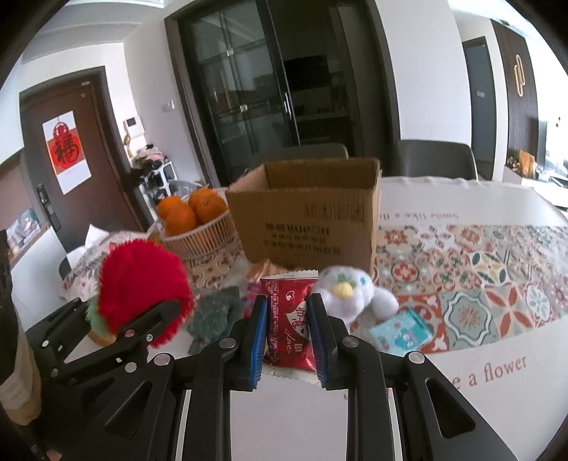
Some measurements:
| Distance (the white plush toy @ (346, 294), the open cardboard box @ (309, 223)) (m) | 0.114 |
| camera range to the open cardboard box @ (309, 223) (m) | 0.304 |
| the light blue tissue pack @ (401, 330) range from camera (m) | 0.216 |
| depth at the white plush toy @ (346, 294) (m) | 0.241 |
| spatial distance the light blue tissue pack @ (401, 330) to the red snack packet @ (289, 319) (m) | 0.183 |
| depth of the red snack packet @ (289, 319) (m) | 0.106 |
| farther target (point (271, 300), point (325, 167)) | point (325, 167) |
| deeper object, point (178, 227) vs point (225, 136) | point (225, 136) |
